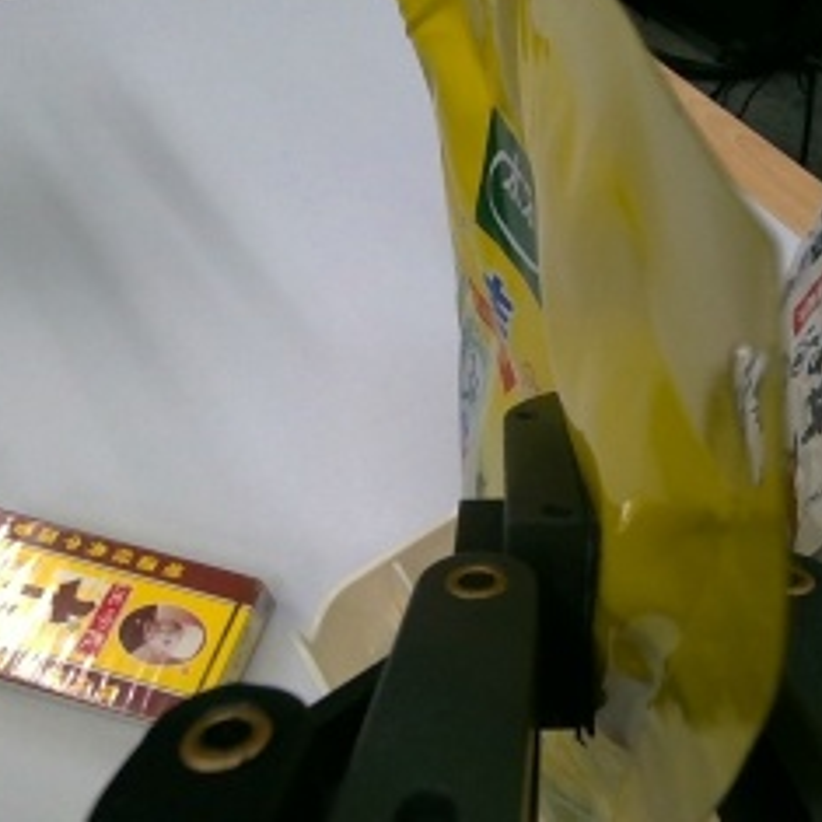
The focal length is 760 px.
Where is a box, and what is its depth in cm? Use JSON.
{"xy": [75, 613], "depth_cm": 28.1}
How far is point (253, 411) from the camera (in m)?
0.361
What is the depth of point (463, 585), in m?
0.075
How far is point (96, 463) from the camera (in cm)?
34.2
